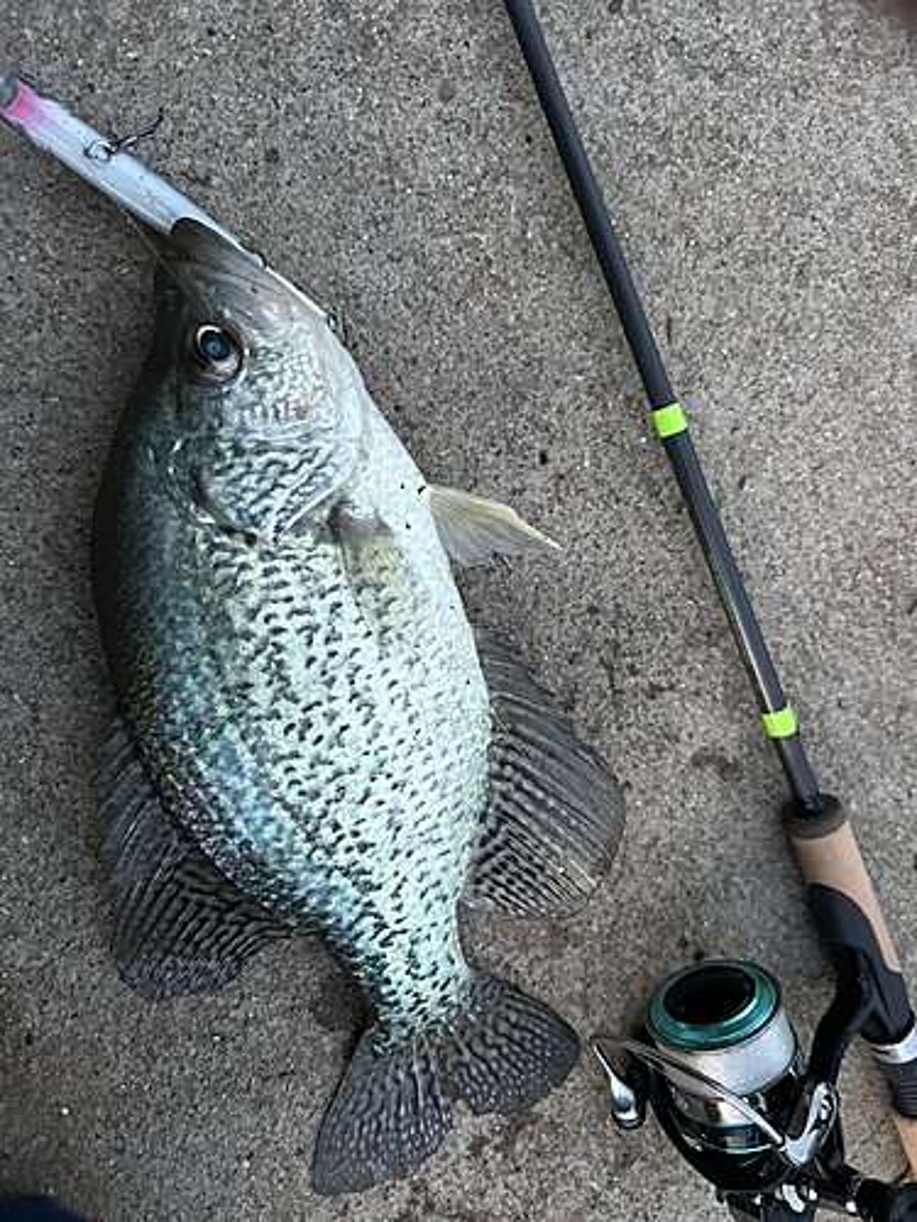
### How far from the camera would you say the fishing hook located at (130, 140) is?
36.6 centimeters

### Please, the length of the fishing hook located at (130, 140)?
2.6 centimeters

